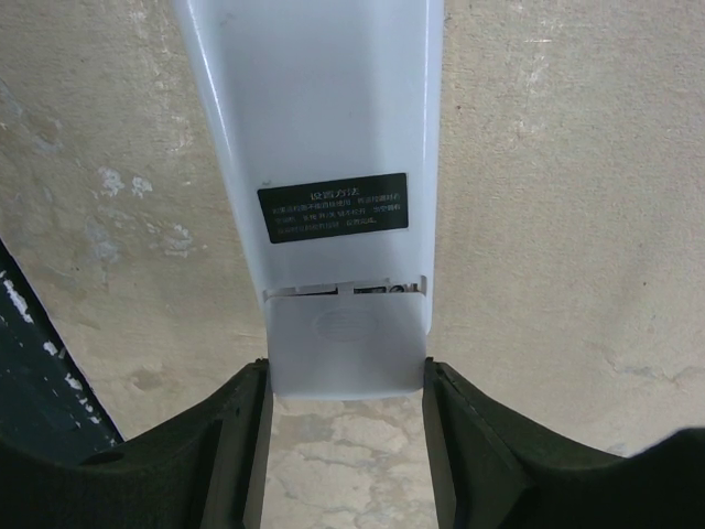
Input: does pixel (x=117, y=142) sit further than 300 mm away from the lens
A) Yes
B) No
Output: B
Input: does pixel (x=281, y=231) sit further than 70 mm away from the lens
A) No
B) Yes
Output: B
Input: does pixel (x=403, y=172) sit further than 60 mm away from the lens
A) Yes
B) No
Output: A
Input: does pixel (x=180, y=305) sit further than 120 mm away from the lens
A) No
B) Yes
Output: B
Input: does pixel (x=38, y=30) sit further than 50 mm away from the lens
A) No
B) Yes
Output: B
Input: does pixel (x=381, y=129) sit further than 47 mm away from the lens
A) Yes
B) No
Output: A
